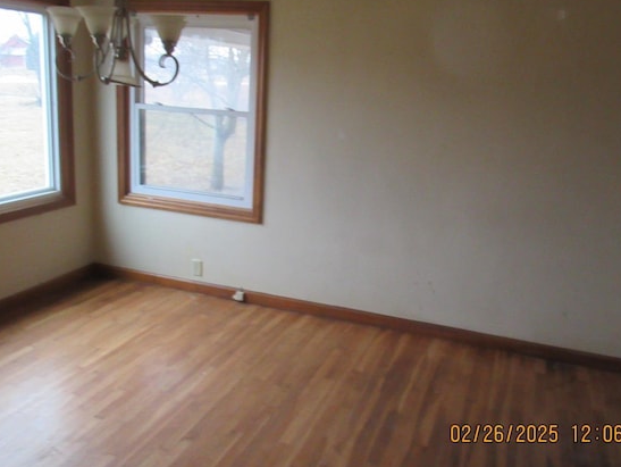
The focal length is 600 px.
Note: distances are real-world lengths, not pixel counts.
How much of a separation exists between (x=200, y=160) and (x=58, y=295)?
1365 millimetres

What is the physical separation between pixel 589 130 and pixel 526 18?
0.70 metres

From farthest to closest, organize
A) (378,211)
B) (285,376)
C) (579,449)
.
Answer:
(378,211)
(285,376)
(579,449)

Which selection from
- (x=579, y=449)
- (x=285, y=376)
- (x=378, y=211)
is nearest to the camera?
(x=579, y=449)

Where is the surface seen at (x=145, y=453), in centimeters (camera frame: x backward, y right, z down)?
(-249, -69, 92)

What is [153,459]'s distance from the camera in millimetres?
2457

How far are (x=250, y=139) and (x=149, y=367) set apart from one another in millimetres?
1641

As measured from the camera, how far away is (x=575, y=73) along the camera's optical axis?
128 inches

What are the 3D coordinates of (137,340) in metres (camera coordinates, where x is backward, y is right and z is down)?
(-3.53, -1.03, 0.63)

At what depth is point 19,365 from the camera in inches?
124

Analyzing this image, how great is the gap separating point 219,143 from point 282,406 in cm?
197

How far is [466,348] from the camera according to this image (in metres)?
3.69

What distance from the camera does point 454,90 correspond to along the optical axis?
348 cm

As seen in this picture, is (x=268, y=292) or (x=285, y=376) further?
(x=268, y=292)

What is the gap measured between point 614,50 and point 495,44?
0.61 metres

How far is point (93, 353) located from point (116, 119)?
1789 mm

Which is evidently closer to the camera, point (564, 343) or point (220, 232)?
point (564, 343)

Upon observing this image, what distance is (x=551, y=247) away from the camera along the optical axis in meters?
3.48

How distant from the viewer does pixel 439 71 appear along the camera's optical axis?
348cm

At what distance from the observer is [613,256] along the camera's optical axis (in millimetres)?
3379

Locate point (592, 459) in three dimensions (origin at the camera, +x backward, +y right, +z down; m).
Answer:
(-2.65, 1.25, 1.00)

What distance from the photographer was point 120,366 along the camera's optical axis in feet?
10.5
